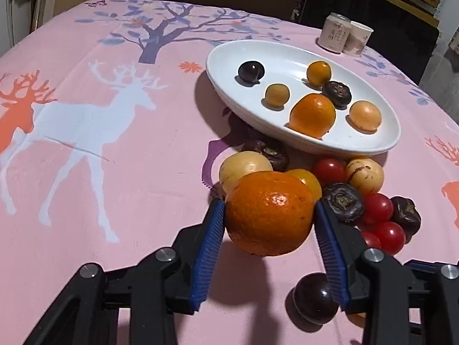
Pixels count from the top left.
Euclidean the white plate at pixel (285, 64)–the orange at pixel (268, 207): 330 mm.
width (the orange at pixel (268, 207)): 39 mm.
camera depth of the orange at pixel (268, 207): 109 mm.
